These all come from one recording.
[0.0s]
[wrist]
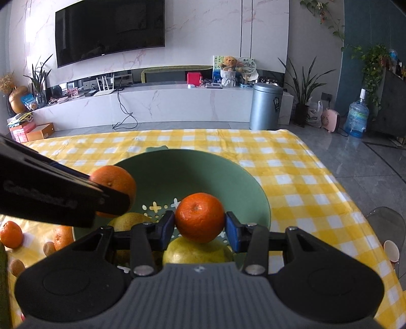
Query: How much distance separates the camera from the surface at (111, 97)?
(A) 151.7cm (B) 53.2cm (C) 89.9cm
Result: (A)
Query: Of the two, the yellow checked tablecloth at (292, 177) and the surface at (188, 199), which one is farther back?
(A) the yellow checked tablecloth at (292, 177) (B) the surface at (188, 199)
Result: (A)
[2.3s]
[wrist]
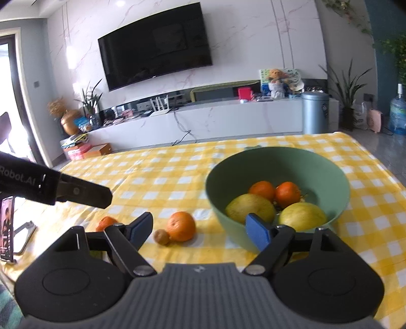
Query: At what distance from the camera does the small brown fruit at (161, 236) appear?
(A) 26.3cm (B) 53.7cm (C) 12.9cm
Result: (A)
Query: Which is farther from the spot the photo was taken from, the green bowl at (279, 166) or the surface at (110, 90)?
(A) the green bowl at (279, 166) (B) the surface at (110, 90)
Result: (B)
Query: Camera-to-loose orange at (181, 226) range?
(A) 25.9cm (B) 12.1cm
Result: (A)
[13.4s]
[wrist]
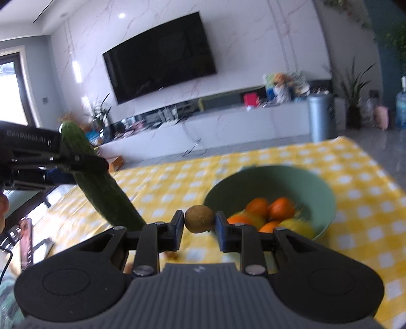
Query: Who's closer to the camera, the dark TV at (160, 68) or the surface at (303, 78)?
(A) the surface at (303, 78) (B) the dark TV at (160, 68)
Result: (A)
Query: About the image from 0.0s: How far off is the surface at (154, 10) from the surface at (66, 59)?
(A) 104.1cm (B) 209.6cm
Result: (A)
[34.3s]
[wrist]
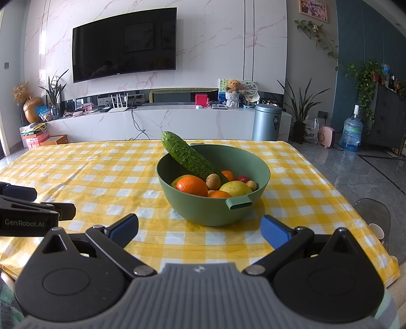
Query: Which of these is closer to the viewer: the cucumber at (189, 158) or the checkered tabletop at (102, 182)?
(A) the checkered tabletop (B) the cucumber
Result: (B)
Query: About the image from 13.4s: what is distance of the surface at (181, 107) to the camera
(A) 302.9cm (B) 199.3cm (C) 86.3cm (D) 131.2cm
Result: (B)
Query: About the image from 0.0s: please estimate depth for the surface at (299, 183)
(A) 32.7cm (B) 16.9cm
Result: (A)
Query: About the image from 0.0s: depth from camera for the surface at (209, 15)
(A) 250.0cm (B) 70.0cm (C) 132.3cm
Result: (C)
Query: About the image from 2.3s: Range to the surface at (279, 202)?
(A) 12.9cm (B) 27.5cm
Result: (B)
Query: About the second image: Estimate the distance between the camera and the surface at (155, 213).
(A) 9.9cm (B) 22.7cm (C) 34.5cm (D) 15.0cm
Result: (C)
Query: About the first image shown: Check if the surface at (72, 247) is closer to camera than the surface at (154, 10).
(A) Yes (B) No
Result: (A)
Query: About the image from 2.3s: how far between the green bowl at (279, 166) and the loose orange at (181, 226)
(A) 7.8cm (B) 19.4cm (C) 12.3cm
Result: (B)
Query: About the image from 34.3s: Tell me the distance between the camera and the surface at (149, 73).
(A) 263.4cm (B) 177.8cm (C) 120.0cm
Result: (B)
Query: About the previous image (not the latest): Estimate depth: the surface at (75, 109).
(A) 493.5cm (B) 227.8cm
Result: (B)
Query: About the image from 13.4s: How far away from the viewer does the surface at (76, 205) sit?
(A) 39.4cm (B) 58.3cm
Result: (B)
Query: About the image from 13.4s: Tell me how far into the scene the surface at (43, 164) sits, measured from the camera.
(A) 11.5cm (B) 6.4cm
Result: (A)
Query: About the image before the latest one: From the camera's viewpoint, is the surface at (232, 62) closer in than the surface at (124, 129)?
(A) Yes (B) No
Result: (A)
